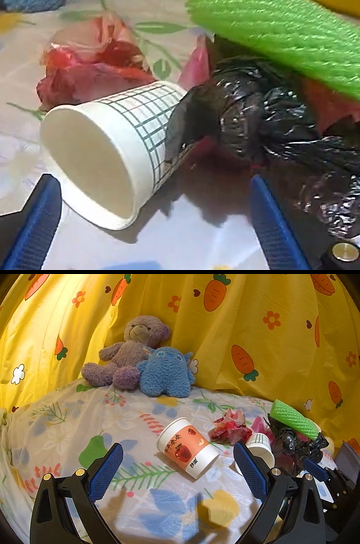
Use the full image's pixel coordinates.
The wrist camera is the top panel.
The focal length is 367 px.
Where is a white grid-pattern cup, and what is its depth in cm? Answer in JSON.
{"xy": [118, 152], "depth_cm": 15.8}
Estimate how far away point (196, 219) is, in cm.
19.3
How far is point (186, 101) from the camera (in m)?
0.173
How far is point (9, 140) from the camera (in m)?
0.237
